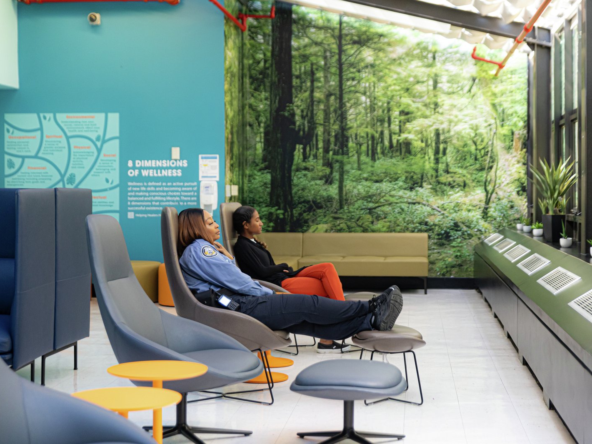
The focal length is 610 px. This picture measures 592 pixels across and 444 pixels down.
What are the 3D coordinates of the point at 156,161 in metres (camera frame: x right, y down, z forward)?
(-1.72, -0.75, 7.56)

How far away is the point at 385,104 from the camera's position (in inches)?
332

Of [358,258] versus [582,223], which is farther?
[358,258]

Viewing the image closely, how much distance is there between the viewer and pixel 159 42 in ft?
24.6

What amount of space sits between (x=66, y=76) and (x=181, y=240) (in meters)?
4.74

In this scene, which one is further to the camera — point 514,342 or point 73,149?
point 73,149

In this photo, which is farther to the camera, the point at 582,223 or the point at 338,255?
the point at 338,255

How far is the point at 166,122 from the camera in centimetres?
753

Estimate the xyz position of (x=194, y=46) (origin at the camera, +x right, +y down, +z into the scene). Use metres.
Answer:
(-1.23, -2.14, 7.44)

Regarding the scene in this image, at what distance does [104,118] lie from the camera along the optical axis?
761 centimetres

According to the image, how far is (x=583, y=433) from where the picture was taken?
2533 millimetres

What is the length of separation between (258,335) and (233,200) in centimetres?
447

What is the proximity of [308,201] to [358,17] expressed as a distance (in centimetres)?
266

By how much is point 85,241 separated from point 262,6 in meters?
5.34

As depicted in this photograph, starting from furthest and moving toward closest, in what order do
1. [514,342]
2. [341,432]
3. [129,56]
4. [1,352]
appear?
1. [129,56]
2. [514,342]
3. [1,352]
4. [341,432]

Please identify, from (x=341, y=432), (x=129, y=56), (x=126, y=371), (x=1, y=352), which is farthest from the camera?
(x=129, y=56)

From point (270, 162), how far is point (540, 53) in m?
3.84

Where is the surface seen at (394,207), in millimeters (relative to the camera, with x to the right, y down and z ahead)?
(1386, -207, 8505)

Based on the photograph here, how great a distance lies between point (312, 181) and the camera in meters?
8.66

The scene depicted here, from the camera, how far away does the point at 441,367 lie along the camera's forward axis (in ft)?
14.4

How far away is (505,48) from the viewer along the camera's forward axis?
8279 millimetres

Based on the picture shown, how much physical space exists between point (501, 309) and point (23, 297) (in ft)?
12.8

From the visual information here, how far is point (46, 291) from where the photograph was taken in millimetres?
3878
